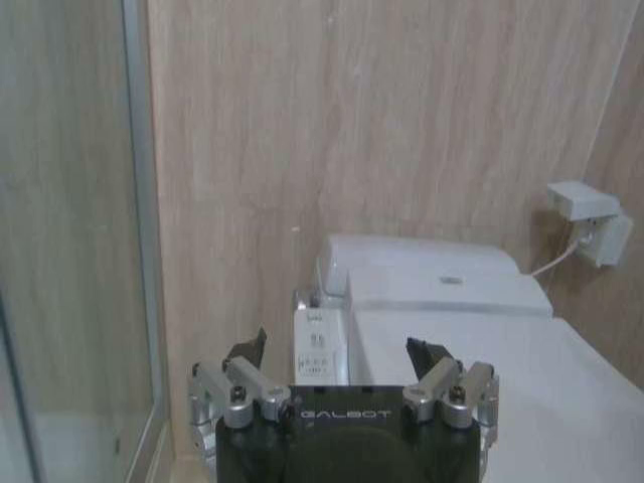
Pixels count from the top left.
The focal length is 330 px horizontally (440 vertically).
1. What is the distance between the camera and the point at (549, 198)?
77.2 cm
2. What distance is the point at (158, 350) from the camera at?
78.2 cm
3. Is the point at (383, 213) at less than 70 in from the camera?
yes
